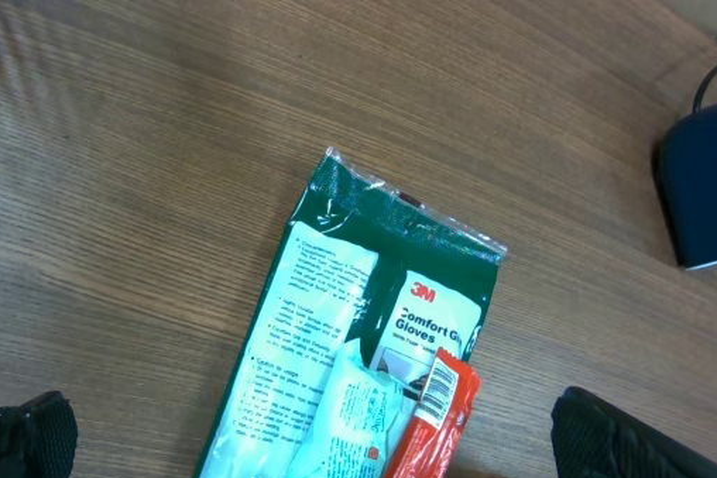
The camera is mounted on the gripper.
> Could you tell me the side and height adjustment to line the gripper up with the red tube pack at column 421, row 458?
right: 0.051m, down: 0.110m
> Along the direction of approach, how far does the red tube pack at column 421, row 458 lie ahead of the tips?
0.081m
